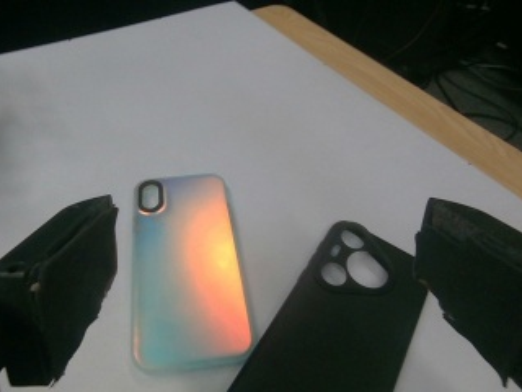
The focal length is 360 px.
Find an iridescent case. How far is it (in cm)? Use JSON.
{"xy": [190, 270], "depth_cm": 24.9}
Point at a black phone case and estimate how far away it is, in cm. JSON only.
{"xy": [336, 325], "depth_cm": 22.0}
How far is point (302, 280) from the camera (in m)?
0.239
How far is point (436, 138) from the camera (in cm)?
38.9
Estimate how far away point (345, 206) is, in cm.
29.3
